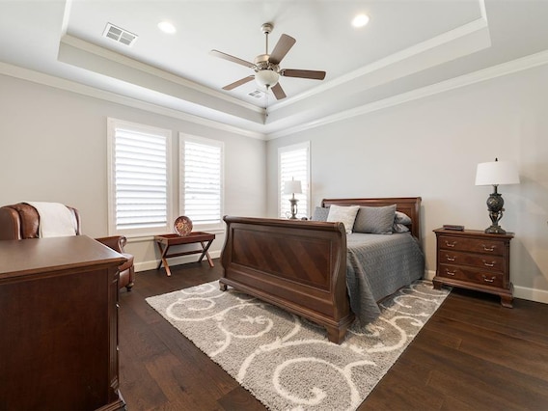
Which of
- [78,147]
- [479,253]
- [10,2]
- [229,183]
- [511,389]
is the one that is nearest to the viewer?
[511,389]

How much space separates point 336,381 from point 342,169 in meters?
3.58

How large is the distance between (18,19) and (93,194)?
6.81 ft

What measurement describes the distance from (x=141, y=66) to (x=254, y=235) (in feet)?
9.56

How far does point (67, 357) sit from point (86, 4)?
3117mm

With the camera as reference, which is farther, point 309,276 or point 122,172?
point 122,172

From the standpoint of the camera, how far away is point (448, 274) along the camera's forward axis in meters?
2.99

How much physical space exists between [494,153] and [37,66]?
5658mm

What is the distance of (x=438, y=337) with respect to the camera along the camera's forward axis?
6.68 feet

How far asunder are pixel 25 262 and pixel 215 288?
93.3 inches

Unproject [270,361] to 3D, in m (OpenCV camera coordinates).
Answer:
(-0.02, 1.09, 1.74)

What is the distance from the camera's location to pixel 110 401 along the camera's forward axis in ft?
3.51

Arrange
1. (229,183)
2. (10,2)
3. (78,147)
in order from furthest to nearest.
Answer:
(229,183) → (78,147) → (10,2)

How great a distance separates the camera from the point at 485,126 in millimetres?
3085

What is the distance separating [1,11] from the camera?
2.16 m

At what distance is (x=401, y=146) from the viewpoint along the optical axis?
3799 millimetres

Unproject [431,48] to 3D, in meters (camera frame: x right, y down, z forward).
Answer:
(1.89, -1.87, 2.95)

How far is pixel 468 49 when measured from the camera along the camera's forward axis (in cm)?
273

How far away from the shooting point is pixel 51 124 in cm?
334

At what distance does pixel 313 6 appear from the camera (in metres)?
2.47

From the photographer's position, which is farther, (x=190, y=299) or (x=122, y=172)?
(x=122, y=172)

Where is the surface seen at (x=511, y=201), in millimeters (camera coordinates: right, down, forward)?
(2801, -51, 2897)
